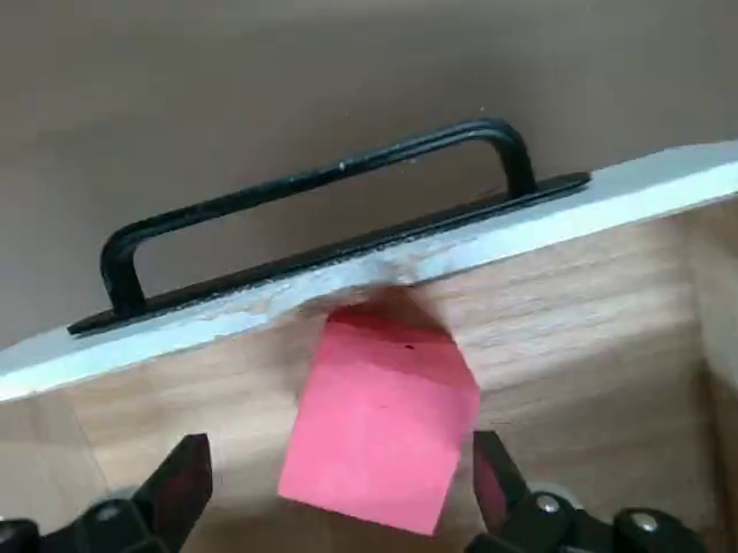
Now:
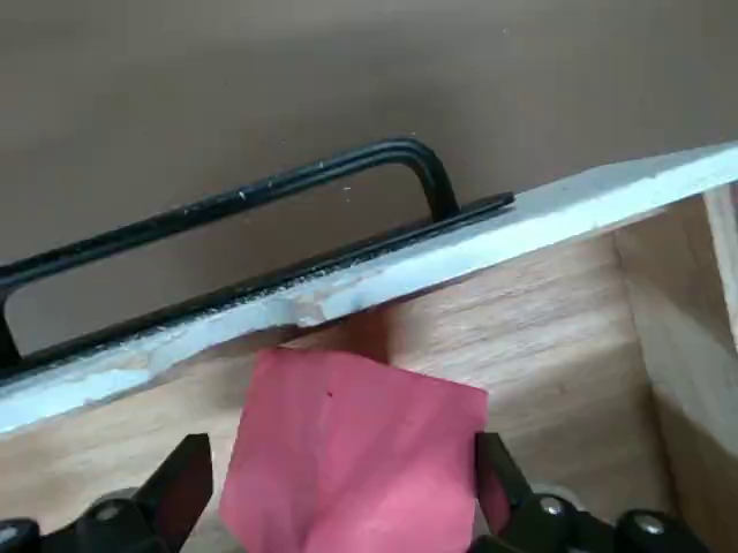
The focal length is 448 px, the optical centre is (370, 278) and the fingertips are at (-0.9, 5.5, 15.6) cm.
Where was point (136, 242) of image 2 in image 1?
[244, 206]
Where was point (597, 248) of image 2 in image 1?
[667, 228]
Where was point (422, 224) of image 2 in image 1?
[504, 198]
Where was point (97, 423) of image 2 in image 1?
[196, 362]
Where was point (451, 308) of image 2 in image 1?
[518, 278]
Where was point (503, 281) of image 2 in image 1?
[573, 255]
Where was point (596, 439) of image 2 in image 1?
[646, 410]
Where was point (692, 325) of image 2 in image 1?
out of view
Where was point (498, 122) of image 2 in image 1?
[568, 99]
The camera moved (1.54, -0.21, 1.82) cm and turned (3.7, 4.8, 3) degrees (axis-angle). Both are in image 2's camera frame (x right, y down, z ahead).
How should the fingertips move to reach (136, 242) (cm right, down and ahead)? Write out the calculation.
Same point in image 1: (244, 206)
Lens distortion: small
Corrected for the turn = (244, 206) rotated by (-3.7, -4.8, -3) degrees = (201, 242)
Shift in x = 201 - 136 = 65 px
Pixels from centre = 201 - 370 = -169 px
Depth = (focal length * move right - pixels from centre * move ahead) / shift = (448 * 1.54 - (-169) * 1.82) / 65 = (689.92 - (-307.58)) / 65 = 997.5 / 65 = 15.3 cm
Right of the camera = (x - centre x) * depth / focal length = (136 - 370) * 15.3 / 448 = -8.0 cm
Down from the camera = (y - centre y) * depth / focal length = (242 - 278) * 15.3 / 448 = -1.2 cm
From the fingertips = (right, down, depth) - fingertips = (-8.0, -1.2, 15.3) - (-0.9, 5.5, 15.6) = (-7.1, -6.7, -0.3) cm
Would closing now pinch that exact spot? no
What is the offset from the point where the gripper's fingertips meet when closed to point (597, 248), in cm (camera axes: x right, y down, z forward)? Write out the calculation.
Same point in image 1: (667, 228)
Lens distortion: small, but the shift is too small to rely on once the turn is undone
Depth: about 19.0 cm
Right of the camera = (x - centre x) * depth / focal length = (597 - 370) * 19.0 / 448 = 9.6 cm
Down from the camera = (y - centre y) * depth / focal length = (248 - 278) * 19.0 / 448 = -1.3 cm
From the fingertips = (right, down, depth) - fingertips = (9.6, -1.3, 19.0) - (-0.9, 5.5, 15.6) = (10.5, -6.8, 3.4) cm
Would closing now pinch that exact spot? no
